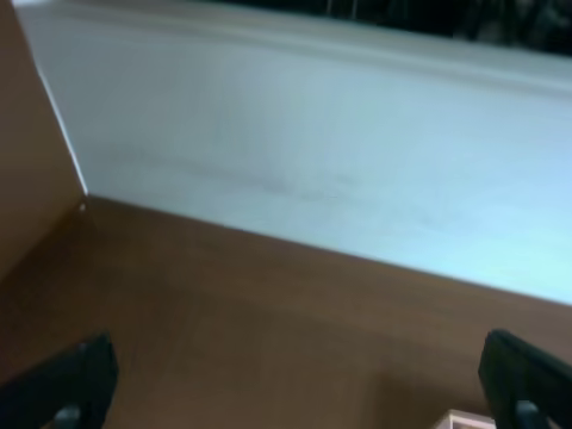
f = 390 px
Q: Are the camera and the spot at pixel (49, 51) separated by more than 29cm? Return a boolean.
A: True
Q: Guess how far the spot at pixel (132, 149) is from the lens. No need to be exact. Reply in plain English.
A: It's roughly 71cm from the lens.
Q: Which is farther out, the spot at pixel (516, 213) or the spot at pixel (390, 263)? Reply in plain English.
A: Probably the spot at pixel (390, 263).
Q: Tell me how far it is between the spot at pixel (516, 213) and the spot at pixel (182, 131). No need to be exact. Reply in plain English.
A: 55cm or so.
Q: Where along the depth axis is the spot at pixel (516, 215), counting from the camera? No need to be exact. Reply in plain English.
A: About 58cm.
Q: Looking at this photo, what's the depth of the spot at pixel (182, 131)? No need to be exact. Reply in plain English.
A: Maybe 65cm.
